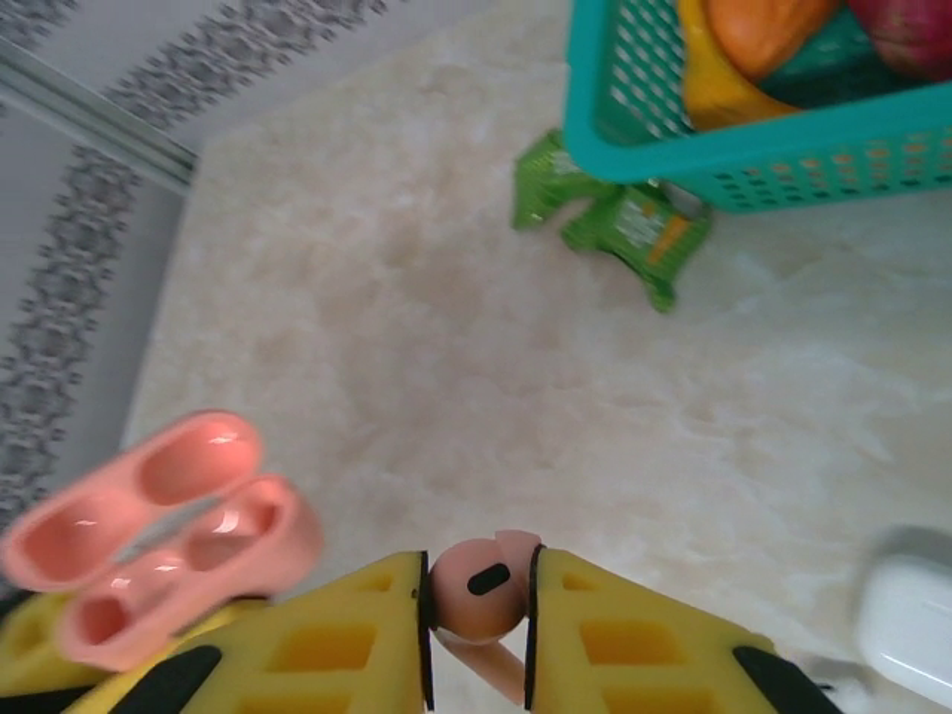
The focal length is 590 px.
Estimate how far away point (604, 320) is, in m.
0.322
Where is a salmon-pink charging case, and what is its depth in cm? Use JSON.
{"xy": [256, 543], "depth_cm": 13.9}
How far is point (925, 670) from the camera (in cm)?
19.6
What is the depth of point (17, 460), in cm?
56.4
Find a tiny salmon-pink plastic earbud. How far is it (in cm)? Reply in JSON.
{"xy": [481, 576], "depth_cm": 8.7}
